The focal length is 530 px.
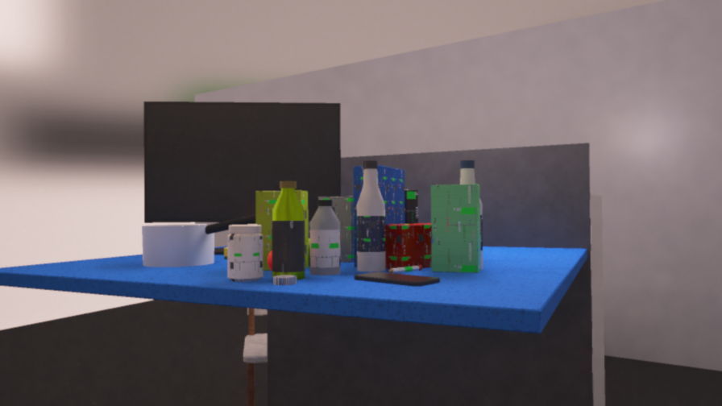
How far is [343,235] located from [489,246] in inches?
27.52

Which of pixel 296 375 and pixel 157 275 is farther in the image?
pixel 296 375

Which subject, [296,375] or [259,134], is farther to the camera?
[296,375]

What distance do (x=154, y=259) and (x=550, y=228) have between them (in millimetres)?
1199

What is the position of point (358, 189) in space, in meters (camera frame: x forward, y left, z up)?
(1.181, 0.004, 0.030)

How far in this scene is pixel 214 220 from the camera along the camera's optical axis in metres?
1.632

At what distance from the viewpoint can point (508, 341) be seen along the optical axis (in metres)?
1.767

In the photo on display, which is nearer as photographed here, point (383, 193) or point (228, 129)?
point (383, 193)

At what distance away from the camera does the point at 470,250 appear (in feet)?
3.462

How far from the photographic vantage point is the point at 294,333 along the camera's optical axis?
84.13 inches

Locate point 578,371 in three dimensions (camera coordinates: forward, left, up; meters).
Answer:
(1.673, -0.687, -0.534)

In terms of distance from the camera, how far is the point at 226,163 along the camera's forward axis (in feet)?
5.372

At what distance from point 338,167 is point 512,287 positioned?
91.4cm

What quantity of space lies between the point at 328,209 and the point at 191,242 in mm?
385

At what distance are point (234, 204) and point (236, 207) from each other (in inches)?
0.49

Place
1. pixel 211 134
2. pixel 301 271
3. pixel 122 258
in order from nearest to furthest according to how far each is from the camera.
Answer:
pixel 301 271 → pixel 122 258 → pixel 211 134

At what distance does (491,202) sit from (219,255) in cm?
90.6

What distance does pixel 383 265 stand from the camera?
3.632ft

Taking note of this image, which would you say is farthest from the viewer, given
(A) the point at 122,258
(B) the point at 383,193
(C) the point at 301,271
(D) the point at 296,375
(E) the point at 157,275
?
(D) the point at 296,375

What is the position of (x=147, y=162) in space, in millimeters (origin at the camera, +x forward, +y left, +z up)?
(1617, 654, 124)

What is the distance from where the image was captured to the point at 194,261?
124.1 cm

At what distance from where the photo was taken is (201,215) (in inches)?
64.10

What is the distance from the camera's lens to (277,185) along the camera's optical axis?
1.650m
